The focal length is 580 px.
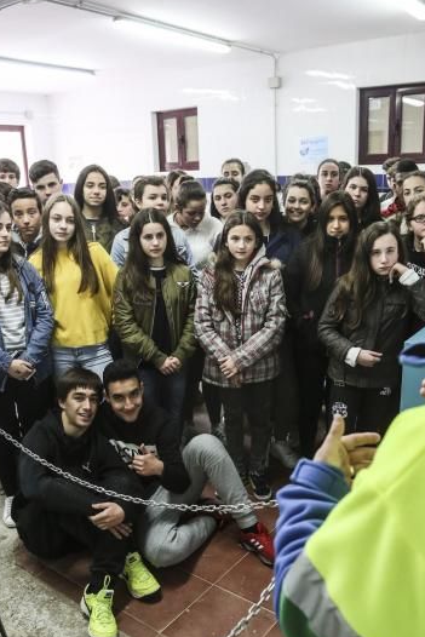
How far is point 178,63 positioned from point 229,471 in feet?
28.2

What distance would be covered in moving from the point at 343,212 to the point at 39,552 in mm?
2492

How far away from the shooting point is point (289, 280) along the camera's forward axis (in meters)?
3.60

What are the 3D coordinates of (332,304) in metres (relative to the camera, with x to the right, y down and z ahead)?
(0.69, -0.08, 3.33)

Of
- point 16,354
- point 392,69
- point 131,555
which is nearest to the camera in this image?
point 131,555

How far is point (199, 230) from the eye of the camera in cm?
443

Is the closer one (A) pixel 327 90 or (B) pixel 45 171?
(B) pixel 45 171

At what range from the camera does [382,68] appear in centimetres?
809

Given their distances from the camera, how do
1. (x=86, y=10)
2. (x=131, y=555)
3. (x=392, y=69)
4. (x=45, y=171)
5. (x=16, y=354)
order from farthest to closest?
(x=392, y=69), (x=86, y=10), (x=45, y=171), (x=16, y=354), (x=131, y=555)

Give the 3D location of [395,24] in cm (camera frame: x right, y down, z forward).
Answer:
(225, -359, 726)

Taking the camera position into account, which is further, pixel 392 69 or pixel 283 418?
pixel 392 69

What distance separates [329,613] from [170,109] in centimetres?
1084

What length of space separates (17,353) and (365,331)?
1.95m

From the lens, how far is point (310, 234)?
12.5 feet

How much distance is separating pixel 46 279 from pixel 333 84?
661 centimetres

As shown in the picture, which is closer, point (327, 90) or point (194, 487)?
point (194, 487)

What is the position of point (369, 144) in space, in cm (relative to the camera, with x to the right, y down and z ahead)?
(230, -253, 855)

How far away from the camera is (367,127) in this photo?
8514 mm

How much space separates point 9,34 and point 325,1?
415cm

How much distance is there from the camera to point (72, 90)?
1245 centimetres

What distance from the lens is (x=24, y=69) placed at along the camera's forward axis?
1031cm

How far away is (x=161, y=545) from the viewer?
2.73 metres

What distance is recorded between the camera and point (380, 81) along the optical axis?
814 cm
